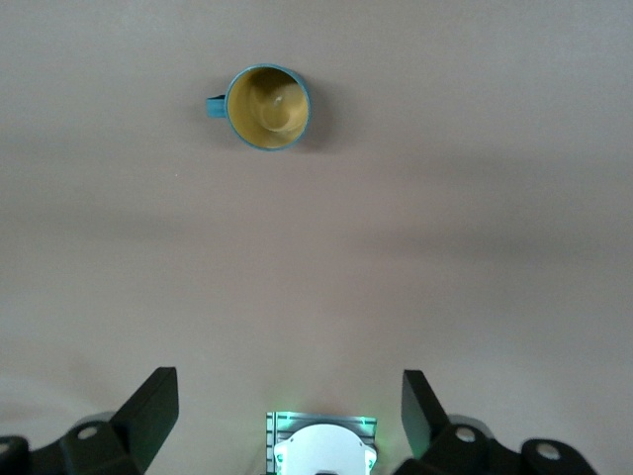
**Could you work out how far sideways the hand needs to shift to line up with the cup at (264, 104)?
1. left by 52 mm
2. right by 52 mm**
1. left by 52 mm

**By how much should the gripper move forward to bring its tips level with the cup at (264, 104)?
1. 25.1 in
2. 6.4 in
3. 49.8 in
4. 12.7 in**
4. 12.7 in

